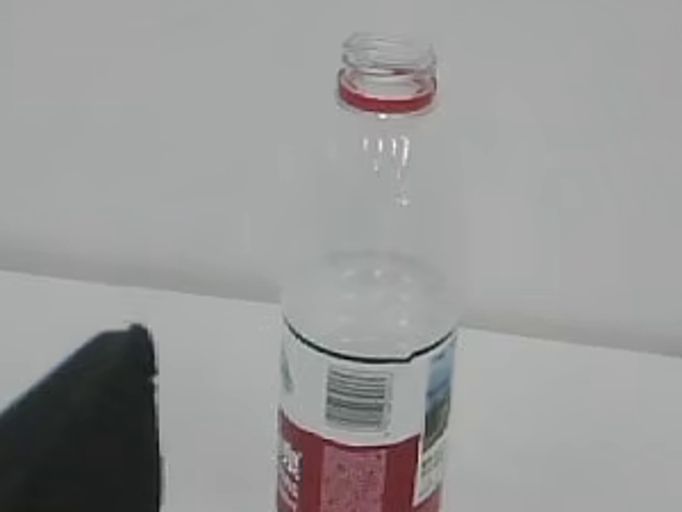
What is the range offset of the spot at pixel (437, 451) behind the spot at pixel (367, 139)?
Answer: Depth difference is 2.6 inches.
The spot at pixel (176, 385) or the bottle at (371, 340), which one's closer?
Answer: Closer: the bottle at (371, 340)
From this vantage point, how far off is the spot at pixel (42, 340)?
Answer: The camera is 22.5 inches from the spot at pixel (42, 340).
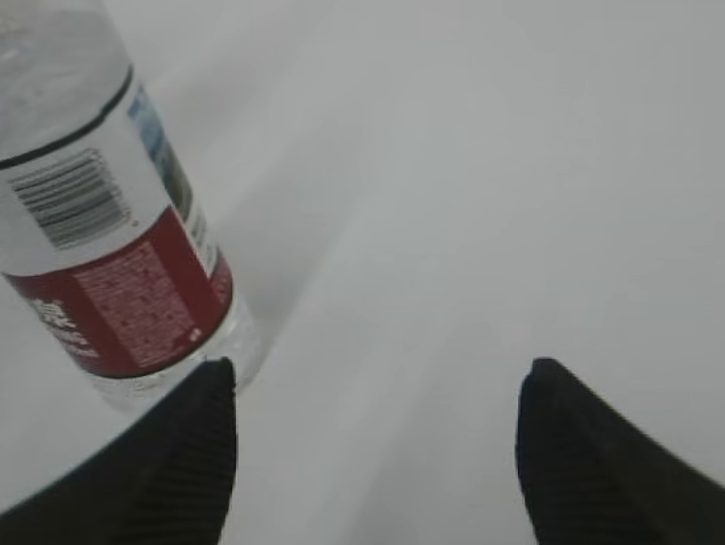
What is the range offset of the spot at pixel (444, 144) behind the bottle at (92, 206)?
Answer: Depth difference is 6.5 inches.
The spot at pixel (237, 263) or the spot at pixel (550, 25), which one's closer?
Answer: Closer: the spot at pixel (237, 263)
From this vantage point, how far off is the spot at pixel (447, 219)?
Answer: The camera is 11.9 inches from the spot at pixel (447, 219).
